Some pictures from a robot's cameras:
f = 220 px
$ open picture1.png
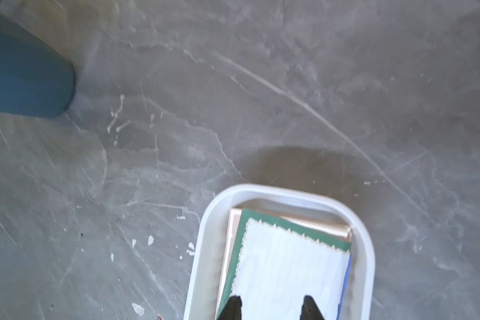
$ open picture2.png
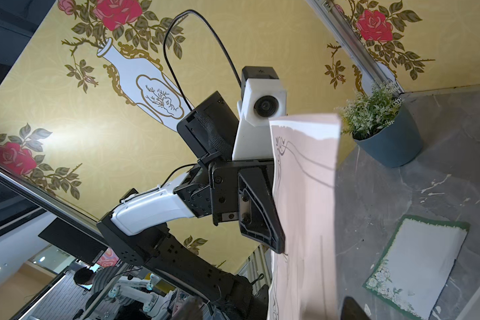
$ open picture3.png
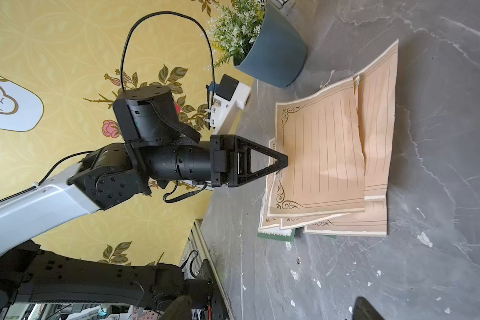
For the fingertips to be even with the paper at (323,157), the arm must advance 0.248 meters.
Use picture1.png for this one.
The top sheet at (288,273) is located 0.122 meters from the end effector's fingertips.
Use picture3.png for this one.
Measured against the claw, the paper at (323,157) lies right.
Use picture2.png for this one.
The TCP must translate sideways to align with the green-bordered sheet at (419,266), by 0.261 meters right.
